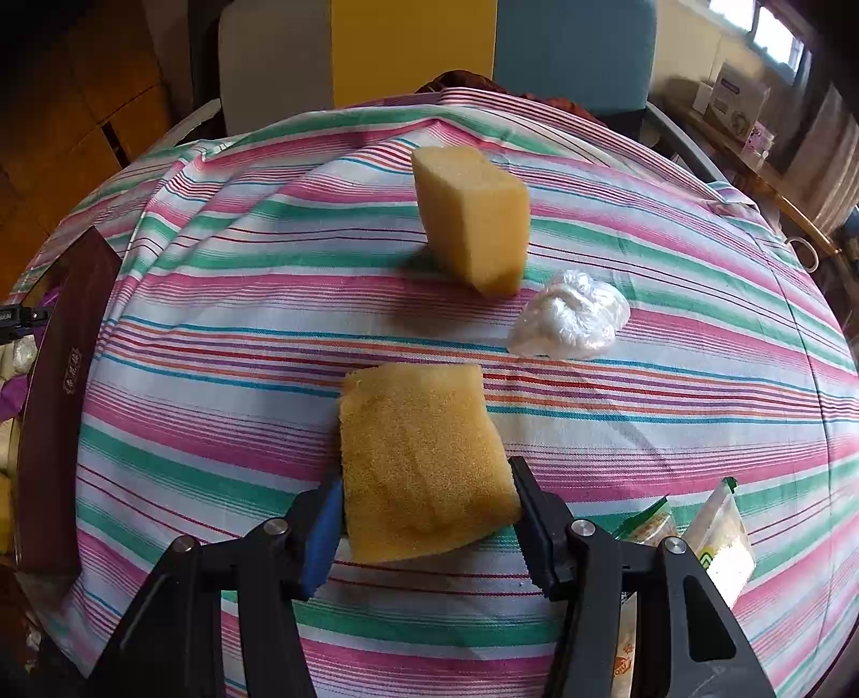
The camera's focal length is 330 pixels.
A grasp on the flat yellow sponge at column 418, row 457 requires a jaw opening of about 0.05 meters.
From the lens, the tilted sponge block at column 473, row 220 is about 0.12 meters away.
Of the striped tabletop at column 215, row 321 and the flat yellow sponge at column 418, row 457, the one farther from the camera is the striped tabletop.
